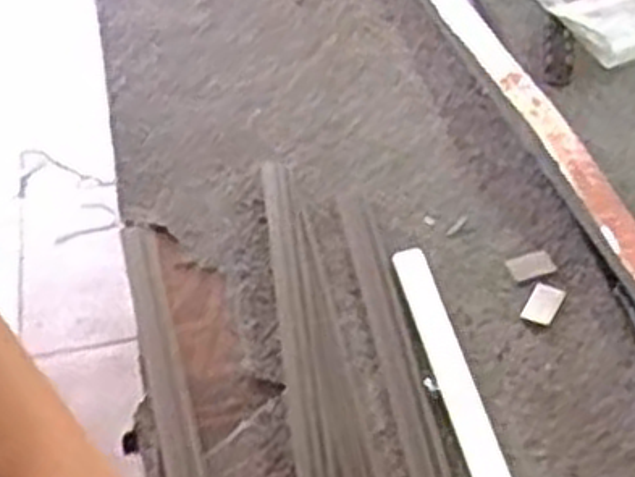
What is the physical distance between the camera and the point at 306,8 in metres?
0.827

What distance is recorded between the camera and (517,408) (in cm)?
53.8

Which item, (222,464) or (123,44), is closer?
(222,464)

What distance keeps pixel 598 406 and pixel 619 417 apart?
0.47 inches

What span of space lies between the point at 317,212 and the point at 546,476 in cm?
21.9

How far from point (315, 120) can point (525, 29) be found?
15.9cm

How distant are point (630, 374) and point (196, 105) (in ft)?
1.135

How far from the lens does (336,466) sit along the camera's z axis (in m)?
0.531

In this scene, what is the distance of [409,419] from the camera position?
53.8 cm

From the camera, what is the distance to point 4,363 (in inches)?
17.24

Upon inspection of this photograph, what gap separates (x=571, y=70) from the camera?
71.2cm

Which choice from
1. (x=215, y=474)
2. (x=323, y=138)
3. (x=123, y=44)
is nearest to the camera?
(x=215, y=474)

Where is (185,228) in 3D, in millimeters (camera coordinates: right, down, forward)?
(-75, -5, 658)

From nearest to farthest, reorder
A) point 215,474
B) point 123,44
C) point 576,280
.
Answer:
point 215,474 < point 576,280 < point 123,44

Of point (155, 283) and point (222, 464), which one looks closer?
point (222, 464)

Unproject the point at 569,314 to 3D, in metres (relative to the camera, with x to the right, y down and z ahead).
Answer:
(0.133, 0.040, 0.580)

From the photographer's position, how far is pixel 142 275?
63.7 cm

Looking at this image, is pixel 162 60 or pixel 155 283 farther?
pixel 162 60

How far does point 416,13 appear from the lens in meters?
0.784

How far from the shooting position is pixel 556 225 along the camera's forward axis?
2.054 feet

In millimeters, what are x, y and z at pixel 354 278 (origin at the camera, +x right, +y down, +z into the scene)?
(21, 22, 613)

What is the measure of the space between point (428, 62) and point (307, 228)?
0.568 ft

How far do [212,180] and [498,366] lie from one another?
0.738 ft
